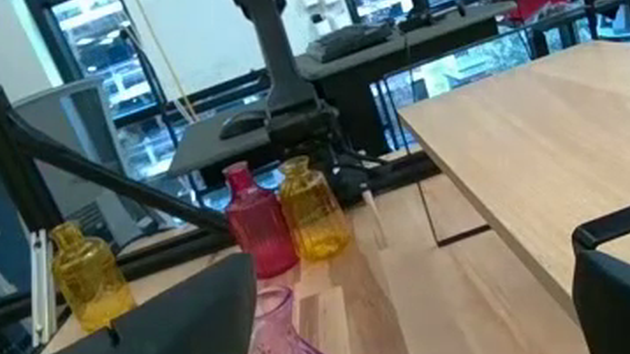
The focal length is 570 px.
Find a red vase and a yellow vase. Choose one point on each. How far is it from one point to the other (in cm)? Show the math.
Red vase: pixel (259, 228), depth: about 64.6 cm
Yellow vase: pixel (310, 208), depth: about 63.4 cm
Difference across the image: about 6.3 cm
Depth difference = 64.6 - 63.4 = 1.2 cm
Straight-line distance = sqrt(difference across the image^2 + depth difference^2) = sqrt(6.3^2 + 1.2^2) = 6.4 cm
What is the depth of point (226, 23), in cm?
326.2
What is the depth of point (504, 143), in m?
0.341
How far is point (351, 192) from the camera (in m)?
0.768
